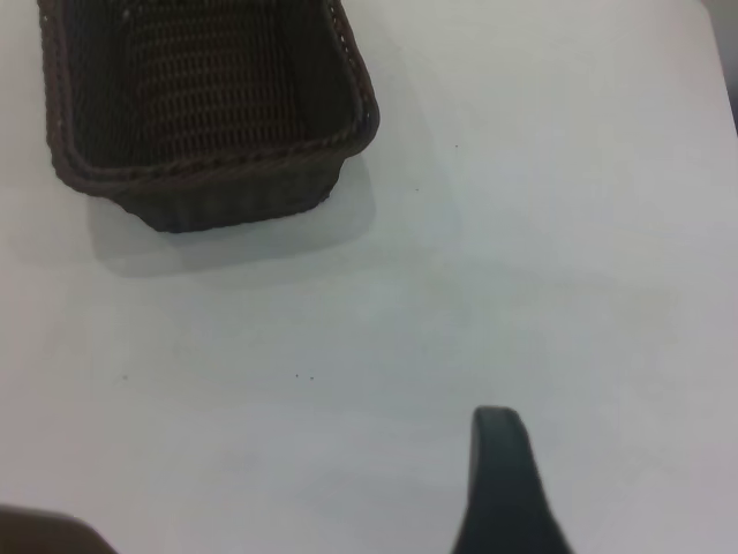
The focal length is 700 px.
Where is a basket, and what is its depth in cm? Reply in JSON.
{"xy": [203, 114], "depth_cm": 55.5}
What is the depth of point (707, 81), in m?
0.64
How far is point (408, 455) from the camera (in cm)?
44.1
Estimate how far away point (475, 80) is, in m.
0.62
